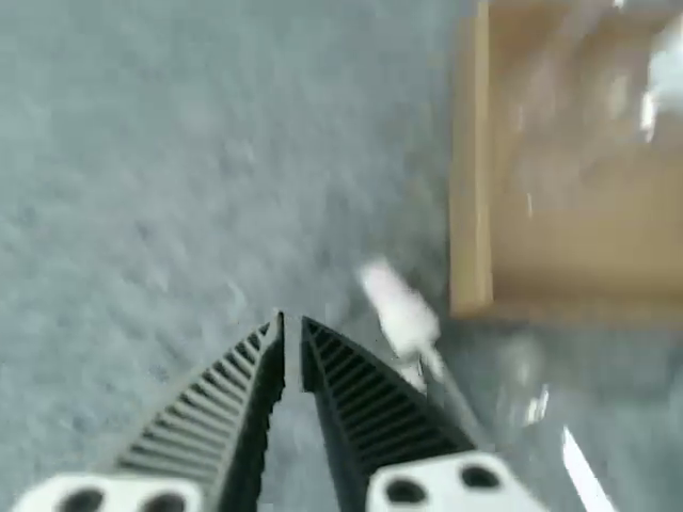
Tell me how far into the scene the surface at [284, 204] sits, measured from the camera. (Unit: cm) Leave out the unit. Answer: 26.1
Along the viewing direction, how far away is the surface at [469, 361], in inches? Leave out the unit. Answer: 9.1
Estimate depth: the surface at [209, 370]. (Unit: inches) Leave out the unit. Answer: 4.0
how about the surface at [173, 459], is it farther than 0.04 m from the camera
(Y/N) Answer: Y.
